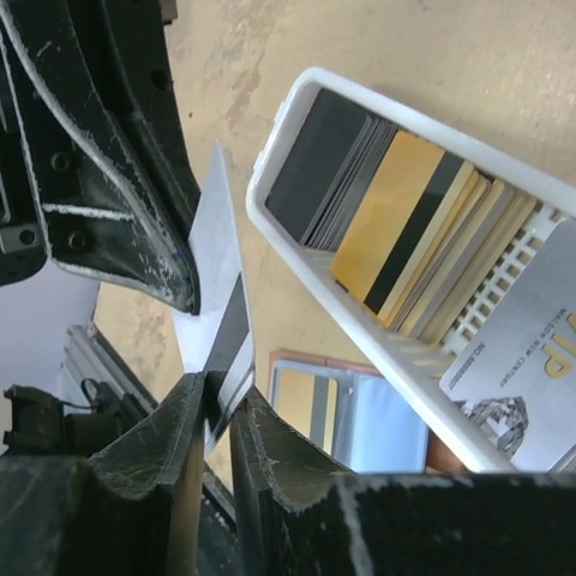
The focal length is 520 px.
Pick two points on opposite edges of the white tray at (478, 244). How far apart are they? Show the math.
Physical span ≈ 10.9 cm
Endpoints: (404, 397), (520, 161)
Span in pixels = sqrt((520 - 404)^2 + (397 - 161)^2) = 263 px
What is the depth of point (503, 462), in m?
0.200
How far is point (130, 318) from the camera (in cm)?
64.3
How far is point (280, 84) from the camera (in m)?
0.423
